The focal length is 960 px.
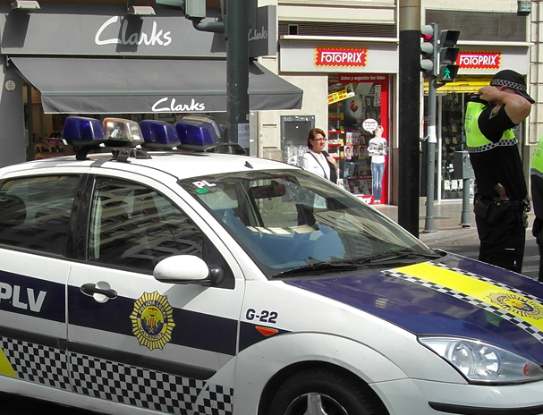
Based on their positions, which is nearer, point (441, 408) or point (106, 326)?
point (441, 408)

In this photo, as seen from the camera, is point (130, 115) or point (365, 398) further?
point (130, 115)

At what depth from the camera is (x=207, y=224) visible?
4799 millimetres

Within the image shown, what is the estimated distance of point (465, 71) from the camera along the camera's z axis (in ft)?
74.9

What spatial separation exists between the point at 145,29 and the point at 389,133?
248 inches

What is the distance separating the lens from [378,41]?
2167 centimetres

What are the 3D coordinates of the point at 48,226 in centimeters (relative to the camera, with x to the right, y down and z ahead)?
(-126, 11, 538)

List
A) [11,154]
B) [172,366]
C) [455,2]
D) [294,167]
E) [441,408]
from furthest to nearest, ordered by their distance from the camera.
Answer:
[455,2], [11,154], [294,167], [172,366], [441,408]

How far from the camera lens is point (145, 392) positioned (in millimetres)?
4813

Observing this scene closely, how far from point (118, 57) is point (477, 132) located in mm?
13714

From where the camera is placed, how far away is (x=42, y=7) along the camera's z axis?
746 inches

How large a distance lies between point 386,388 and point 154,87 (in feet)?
50.9

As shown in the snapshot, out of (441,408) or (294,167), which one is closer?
(441,408)

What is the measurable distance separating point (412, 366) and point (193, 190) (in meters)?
1.59

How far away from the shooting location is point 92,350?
4974 millimetres

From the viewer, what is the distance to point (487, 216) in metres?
6.83

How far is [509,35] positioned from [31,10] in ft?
37.0

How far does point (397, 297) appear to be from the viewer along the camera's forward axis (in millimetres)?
4395

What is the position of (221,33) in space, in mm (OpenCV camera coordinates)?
(-537, -1860, 10316)

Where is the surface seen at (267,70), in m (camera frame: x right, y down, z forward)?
(-0.10, -2.89, 20.34)

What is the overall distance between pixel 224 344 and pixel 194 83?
1539 cm

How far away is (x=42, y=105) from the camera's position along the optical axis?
58.0ft

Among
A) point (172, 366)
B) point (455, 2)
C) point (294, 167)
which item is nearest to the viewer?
point (172, 366)
